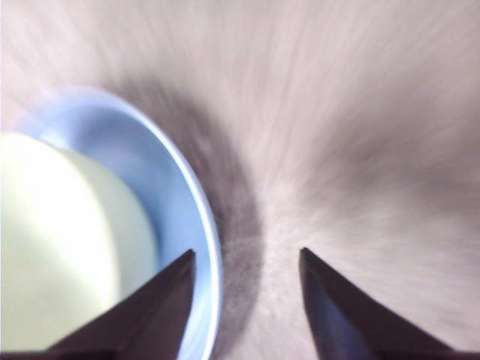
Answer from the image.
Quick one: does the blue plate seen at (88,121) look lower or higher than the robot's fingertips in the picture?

In the picture, the blue plate seen at (88,121) appears higher than the robot's fingertips.

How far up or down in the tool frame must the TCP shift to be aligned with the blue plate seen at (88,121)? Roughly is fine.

It's 3 cm up.

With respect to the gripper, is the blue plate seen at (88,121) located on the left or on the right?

Left for the blue plate seen at (88,121).

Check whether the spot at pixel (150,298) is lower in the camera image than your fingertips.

Yes.

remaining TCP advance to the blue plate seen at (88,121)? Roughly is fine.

Roughly 12 cm.

